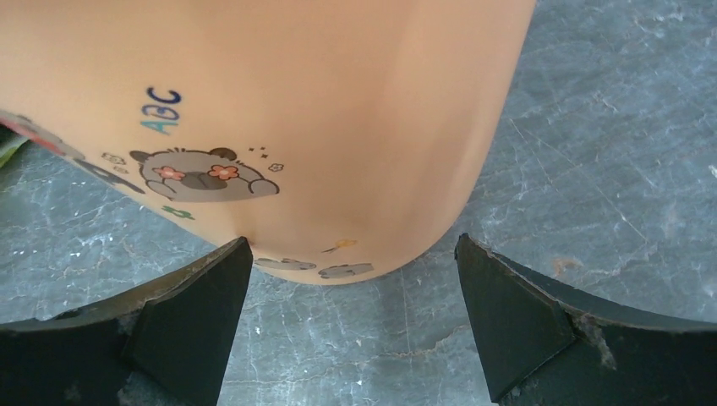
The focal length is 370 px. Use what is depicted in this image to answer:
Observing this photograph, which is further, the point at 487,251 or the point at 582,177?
the point at 582,177

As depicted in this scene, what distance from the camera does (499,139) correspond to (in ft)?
0.937

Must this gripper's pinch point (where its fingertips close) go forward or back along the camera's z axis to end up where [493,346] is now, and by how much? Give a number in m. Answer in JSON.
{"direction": "back", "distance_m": 0.038}

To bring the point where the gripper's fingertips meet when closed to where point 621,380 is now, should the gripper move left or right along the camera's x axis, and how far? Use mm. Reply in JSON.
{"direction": "right", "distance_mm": 45}

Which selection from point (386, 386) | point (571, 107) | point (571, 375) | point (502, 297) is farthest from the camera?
point (571, 107)

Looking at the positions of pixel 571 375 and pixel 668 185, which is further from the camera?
pixel 668 185

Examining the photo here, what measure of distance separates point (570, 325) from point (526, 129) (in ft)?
0.806

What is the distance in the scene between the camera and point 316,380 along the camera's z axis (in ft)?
0.775

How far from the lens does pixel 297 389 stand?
236 millimetres

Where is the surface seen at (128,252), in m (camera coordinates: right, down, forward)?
(-0.191, 0.041, 0.305)

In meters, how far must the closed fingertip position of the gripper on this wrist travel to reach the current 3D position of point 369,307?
0.114

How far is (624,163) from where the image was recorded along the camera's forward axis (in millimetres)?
259

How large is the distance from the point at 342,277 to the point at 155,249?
0.176 metres

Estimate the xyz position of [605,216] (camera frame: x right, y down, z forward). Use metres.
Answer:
(0.169, 0.009, 0.246)

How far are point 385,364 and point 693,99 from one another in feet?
0.976

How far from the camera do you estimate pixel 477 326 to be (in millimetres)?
127

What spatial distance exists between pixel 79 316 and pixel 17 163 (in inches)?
16.92

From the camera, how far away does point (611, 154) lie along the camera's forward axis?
264mm

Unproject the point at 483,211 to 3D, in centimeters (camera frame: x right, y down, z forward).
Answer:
(9.1, 0.5, 26.4)

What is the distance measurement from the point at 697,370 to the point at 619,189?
0.811 feet

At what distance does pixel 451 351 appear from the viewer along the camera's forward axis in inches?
9.01

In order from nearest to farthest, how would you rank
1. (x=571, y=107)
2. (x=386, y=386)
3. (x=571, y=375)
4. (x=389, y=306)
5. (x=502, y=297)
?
(x=571, y=375) → (x=502, y=297) → (x=386, y=386) → (x=389, y=306) → (x=571, y=107)

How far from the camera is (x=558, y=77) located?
11.81 inches

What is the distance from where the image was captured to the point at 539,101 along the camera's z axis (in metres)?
0.294

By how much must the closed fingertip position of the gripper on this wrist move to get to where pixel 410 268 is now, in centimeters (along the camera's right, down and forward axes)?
(3.9, 2.8, 10.6)

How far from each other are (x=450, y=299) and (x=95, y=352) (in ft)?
0.699
